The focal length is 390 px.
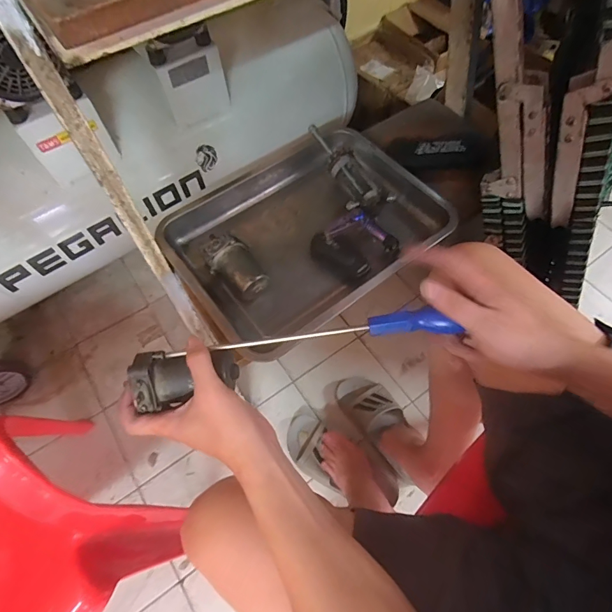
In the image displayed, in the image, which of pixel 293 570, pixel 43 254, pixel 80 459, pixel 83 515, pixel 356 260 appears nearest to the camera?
pixel 293 570

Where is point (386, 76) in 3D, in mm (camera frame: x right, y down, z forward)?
(245, -696, 1191)

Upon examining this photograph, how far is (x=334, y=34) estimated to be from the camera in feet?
2.740

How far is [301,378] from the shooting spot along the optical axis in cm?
92.6

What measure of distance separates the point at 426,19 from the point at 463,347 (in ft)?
4.474

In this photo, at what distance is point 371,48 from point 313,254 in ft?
3.423

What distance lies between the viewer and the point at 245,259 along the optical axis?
57.2 centimetres

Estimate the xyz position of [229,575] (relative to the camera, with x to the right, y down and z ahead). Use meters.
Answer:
(-0.070, 0.245, 0.356)

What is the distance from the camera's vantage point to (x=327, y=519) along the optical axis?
0.332m

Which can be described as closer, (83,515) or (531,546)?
(531,546)

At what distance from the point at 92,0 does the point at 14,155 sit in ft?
1.622

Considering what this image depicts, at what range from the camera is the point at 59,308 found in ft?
3.308

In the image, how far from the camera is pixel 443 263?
0.369m

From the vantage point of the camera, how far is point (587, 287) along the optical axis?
102.3cm

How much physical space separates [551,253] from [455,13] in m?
0.445

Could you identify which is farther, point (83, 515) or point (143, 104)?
point (143, 104)

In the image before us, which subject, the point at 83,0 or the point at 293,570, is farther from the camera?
the point at 293,570

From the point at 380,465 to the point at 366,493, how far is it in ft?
0.333

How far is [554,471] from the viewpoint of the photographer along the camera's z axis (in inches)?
15.36

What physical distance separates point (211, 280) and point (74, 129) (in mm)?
249

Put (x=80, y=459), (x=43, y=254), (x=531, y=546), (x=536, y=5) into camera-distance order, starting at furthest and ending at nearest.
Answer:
1. (x=536, y=5)
2. (x=80, y=459)
3. (x=43, y=254)
4. (x=531, y=546)

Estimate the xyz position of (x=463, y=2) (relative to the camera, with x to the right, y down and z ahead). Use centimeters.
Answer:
(26.1, -50.5, 65.2)

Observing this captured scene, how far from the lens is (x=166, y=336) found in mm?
1007
